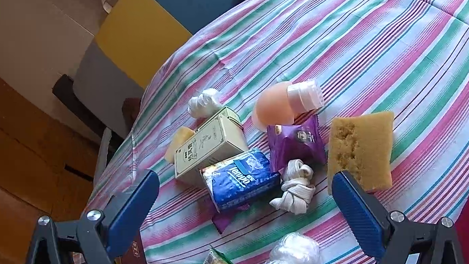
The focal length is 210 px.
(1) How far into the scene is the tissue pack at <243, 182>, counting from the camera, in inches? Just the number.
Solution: 7.7
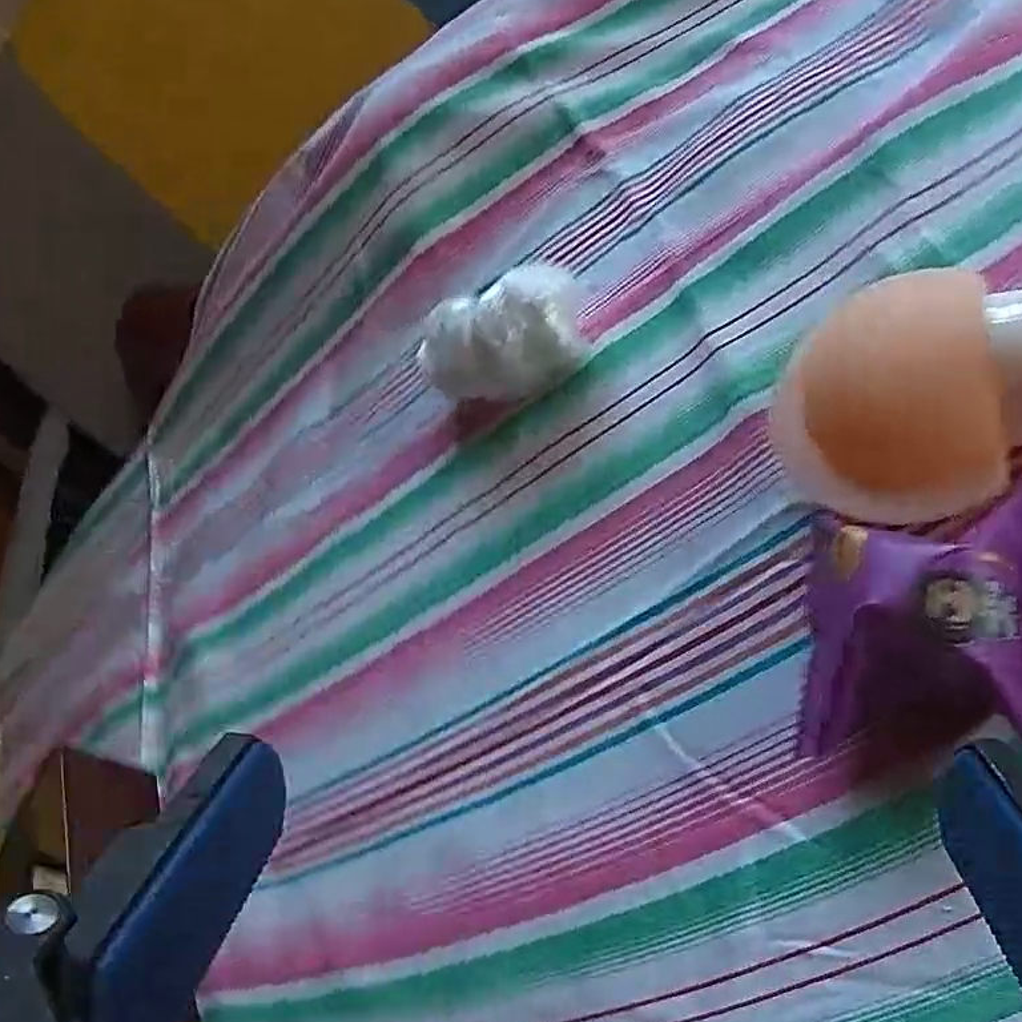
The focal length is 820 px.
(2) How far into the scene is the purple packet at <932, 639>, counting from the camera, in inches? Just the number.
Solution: 5.9
